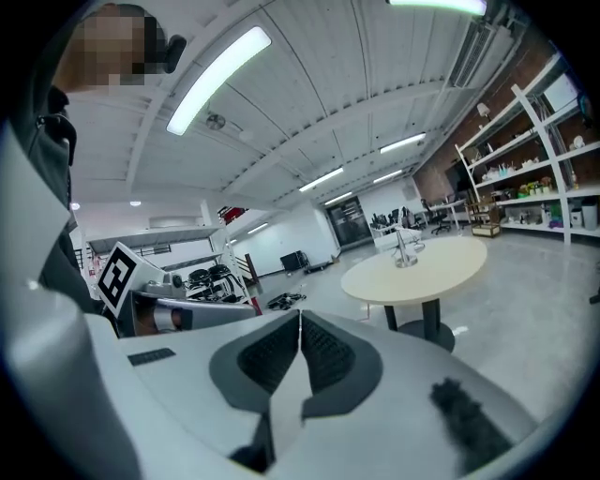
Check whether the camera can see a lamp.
yes

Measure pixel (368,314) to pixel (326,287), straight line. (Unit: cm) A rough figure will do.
168 cm

